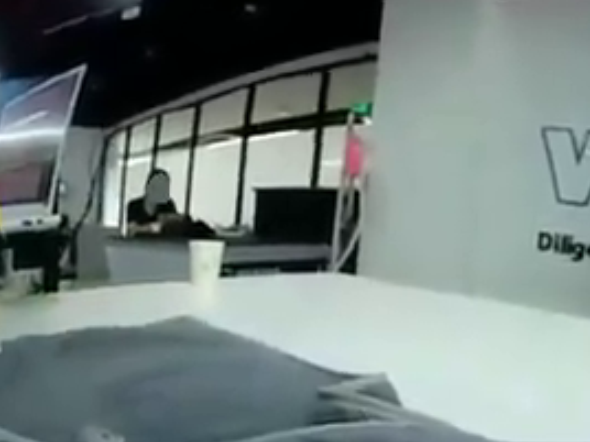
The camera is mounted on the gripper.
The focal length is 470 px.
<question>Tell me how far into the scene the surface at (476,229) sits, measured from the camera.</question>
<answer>The depth of the surface at (476,229) is 8.7 feet.</answer>
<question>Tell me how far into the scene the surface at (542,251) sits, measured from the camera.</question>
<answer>The depth of the surface at (542,251) is 7.8 feet.</answer>
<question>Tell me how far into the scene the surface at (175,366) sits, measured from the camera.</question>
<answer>The depth of the surface at (175,366) is 1.2 feet.</answer>
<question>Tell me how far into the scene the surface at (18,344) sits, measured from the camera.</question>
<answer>The depth of the surface at (18,344) is 1.3 feet.</answer>
